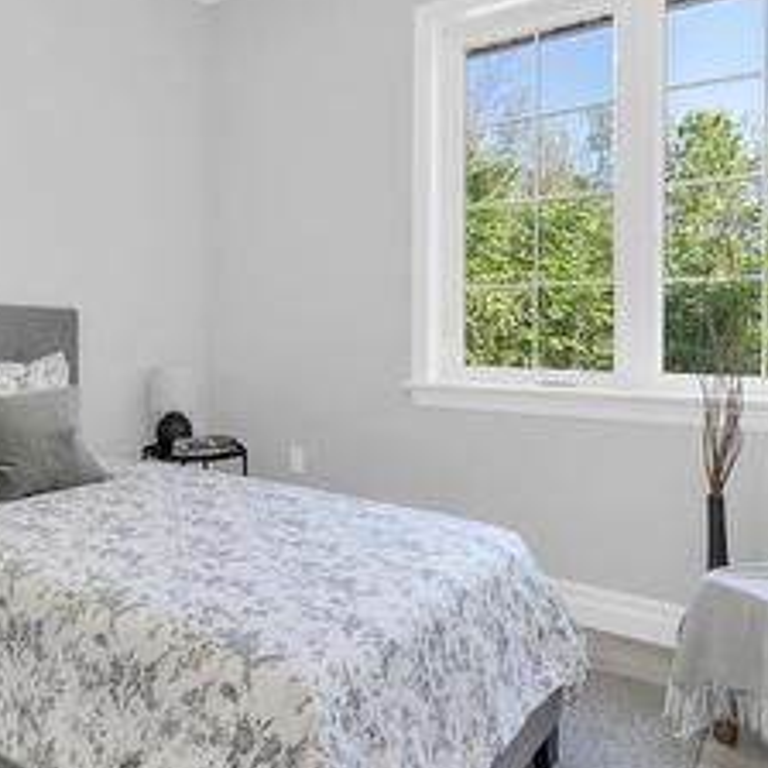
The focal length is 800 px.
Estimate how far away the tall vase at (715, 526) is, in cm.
244.5
